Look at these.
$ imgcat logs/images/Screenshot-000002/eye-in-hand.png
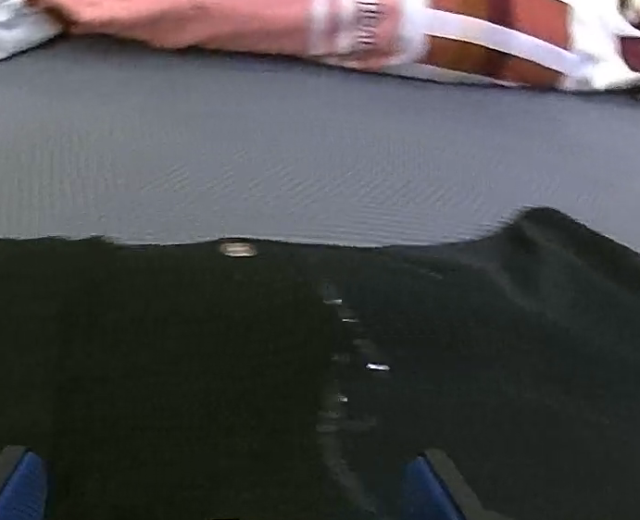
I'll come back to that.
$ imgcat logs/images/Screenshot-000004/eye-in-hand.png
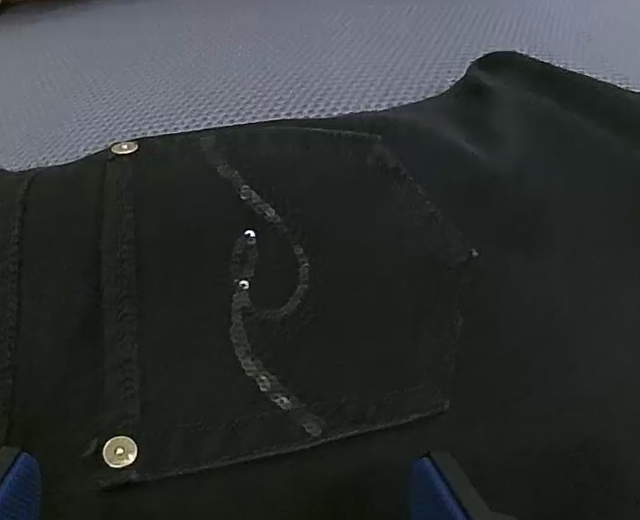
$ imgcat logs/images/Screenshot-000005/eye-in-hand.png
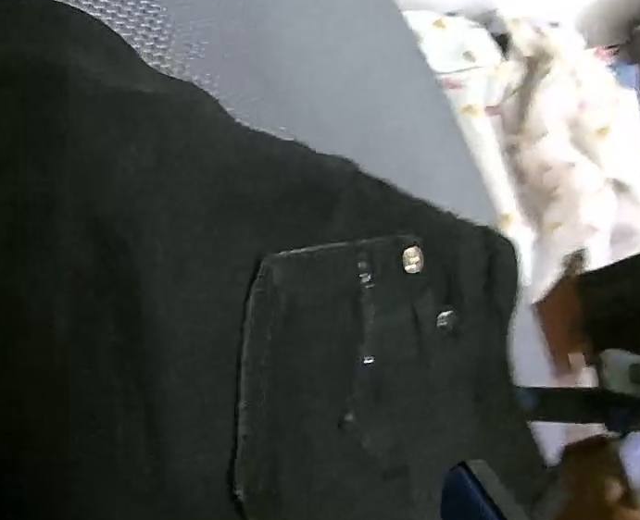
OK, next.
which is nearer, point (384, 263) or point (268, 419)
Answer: point (268, 419)
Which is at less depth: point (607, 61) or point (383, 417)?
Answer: point (383, 417)
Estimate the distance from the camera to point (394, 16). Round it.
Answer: 0.58 m
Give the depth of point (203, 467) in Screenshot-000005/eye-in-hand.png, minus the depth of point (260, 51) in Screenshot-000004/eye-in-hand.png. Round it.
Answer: -0.23 m
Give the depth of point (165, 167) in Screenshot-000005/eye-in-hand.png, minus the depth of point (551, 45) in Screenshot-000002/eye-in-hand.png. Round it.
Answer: -0.36 m
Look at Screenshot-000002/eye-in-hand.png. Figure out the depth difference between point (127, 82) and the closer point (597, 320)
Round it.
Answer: 0.17 m
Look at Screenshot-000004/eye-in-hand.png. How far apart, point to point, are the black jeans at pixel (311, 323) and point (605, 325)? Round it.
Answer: 0.10 m
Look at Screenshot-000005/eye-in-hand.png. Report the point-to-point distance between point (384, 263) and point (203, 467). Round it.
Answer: 0.10 m
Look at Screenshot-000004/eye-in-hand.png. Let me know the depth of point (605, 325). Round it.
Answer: 0.17 m
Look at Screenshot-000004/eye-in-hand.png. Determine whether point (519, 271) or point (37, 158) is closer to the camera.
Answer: point (519, 271)
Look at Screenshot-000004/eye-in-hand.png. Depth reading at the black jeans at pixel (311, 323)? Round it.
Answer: 0.17 m
